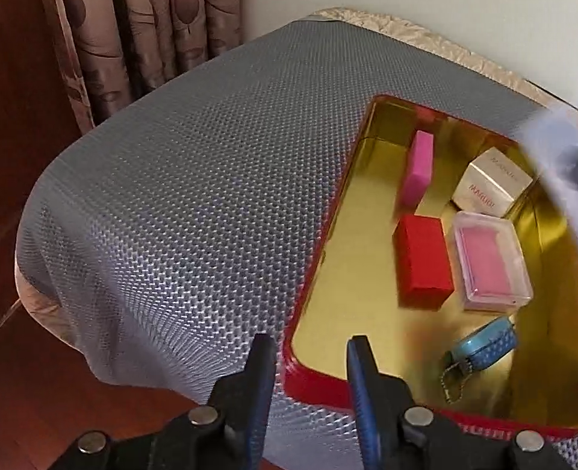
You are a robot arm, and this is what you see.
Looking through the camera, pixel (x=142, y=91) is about 69 centimetres away.
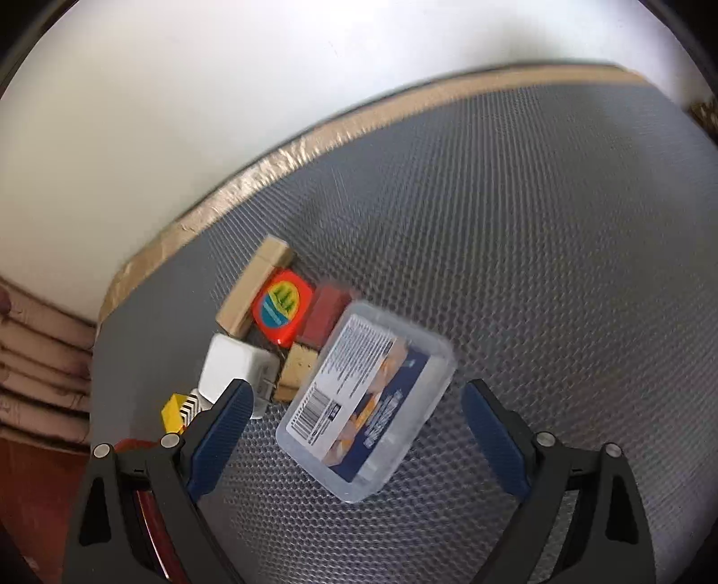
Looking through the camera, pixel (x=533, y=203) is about 15 centimetres away.
